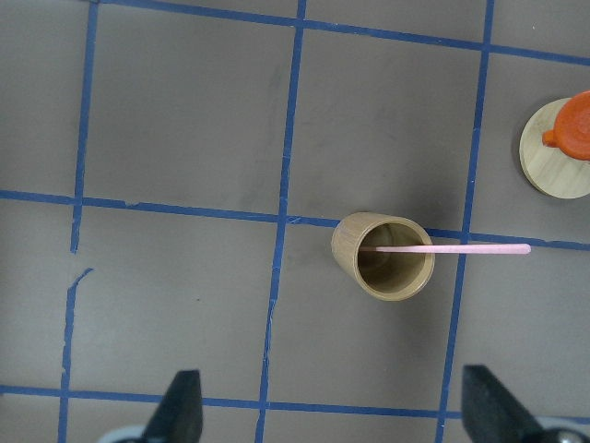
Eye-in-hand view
The fingertips would come level with the cup after a forward move of 31.5cm.
Taken left-right from the claw, the cup is located 9.3cm to the right.
